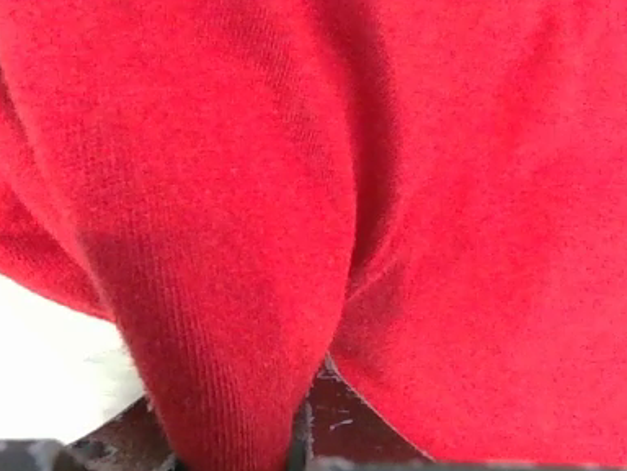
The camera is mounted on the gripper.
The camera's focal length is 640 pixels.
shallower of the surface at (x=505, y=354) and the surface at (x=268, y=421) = surface at (x=268, y=421)
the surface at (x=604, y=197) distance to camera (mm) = 191
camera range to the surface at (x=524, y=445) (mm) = 219
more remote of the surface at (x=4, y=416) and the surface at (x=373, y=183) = surface at (x=4, y=416)
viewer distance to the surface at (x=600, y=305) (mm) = 205
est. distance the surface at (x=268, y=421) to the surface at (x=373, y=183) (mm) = 83
